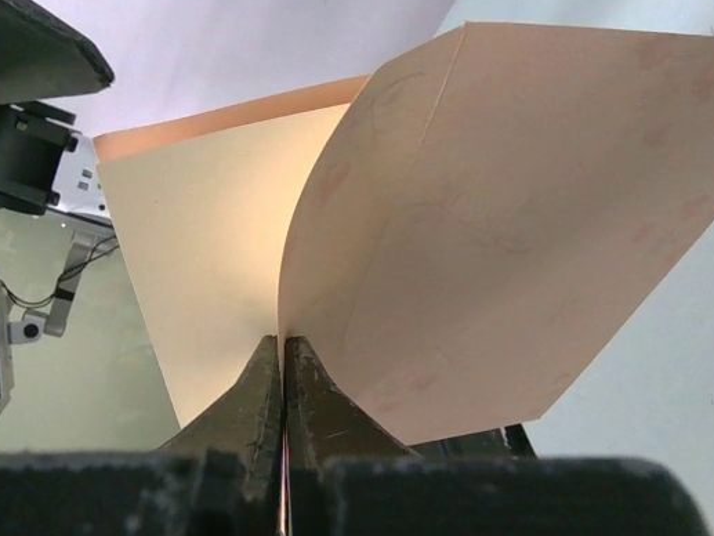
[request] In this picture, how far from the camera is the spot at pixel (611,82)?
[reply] around 13.3 centimeters
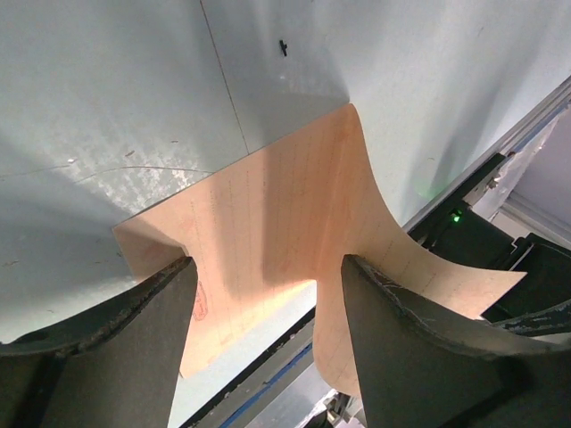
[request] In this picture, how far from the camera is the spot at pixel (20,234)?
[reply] around 9.1 centimeters
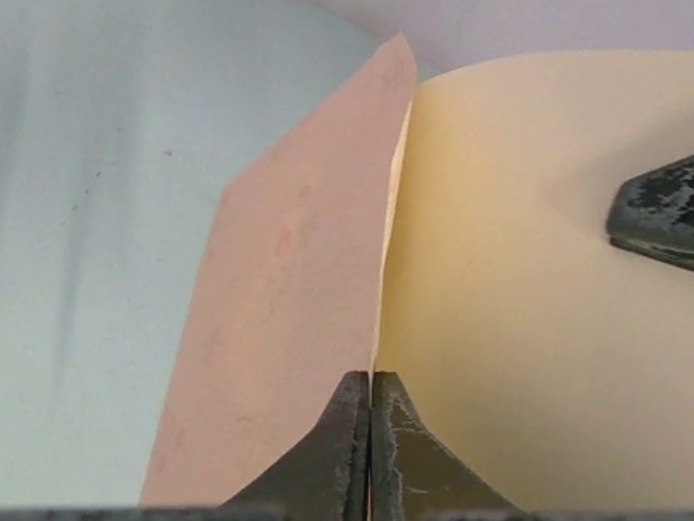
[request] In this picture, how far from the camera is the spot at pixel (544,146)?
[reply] around 14.4 centimeters
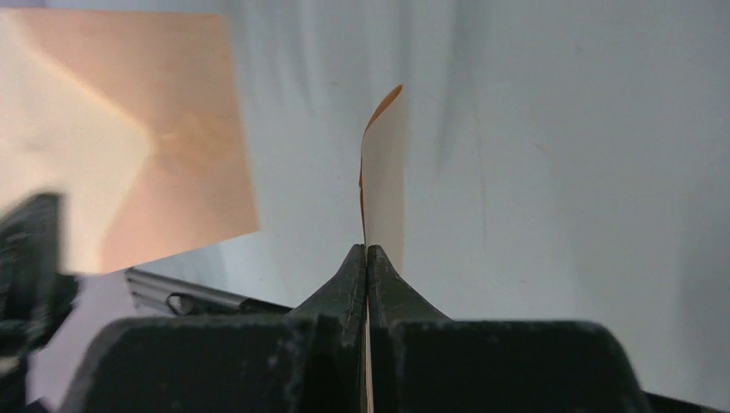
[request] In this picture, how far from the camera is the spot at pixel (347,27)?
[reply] around 29.8 centimeters
